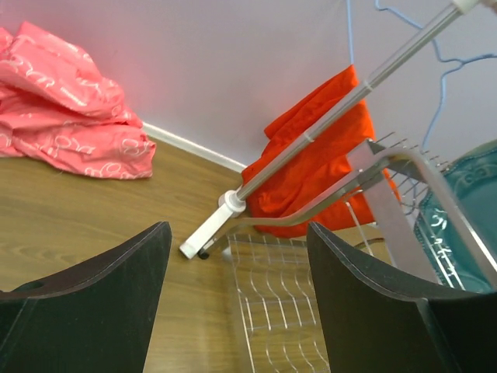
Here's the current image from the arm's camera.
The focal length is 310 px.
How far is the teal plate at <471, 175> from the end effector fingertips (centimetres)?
38.4 centimetres
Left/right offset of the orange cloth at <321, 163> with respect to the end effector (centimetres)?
13.5 centimetres right
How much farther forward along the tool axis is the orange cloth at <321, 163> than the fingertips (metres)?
0.306 metres
